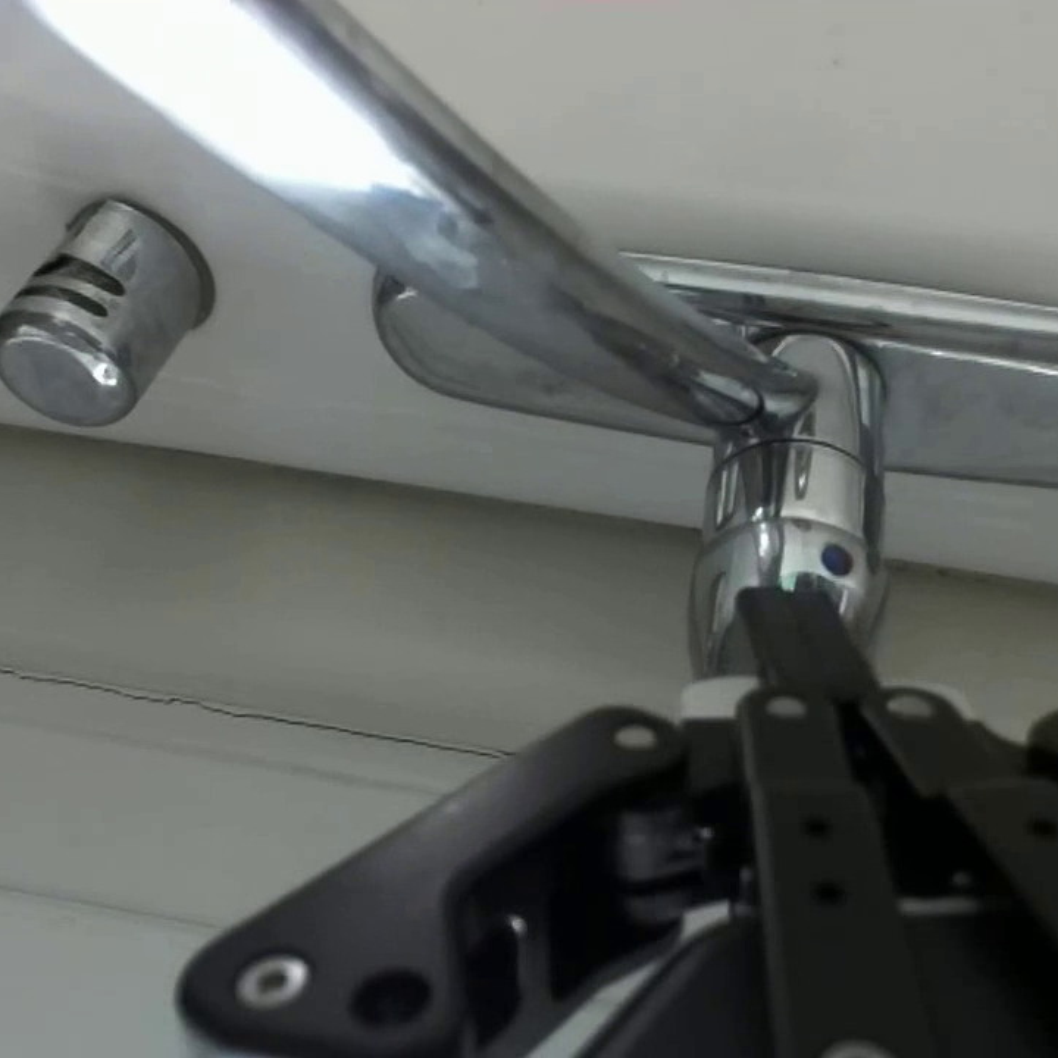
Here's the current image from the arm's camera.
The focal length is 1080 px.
### The length of the small chrome stub at (100, 318) is what?
A: 0.02 metres
B: 0.13 metres
C: 0.07 metres
D: 0.04 metres
C

### How far does the camera sit from the small chrome stub at (100, 318)?
A: 0.19 metres
B: 0.47 metres
C: 0.30 metres
D: 0.75 metres
C

